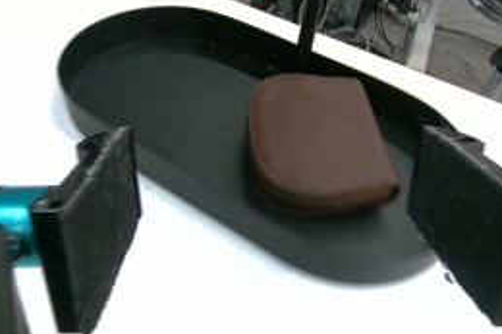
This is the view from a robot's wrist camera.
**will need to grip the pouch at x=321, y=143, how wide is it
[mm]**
85 mm.

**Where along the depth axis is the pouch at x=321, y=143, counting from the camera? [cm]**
25.3 cm.

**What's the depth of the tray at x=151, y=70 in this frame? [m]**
0.342 m.

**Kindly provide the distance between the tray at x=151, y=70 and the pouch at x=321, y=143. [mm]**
165 mm.

